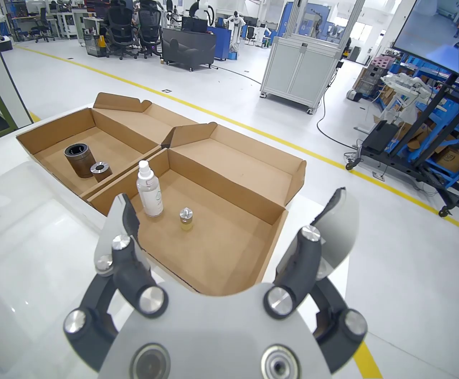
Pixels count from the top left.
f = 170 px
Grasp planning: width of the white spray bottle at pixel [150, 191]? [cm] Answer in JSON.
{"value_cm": 4.0}
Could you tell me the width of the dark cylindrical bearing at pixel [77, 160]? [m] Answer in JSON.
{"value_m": 0.053}
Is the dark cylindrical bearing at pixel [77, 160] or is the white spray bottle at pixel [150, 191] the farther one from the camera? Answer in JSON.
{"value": "dark cylindrical bearing"}
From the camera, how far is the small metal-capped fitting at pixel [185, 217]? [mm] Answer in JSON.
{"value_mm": 337}
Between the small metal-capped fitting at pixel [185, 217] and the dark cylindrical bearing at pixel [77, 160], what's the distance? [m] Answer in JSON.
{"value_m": 0.291}
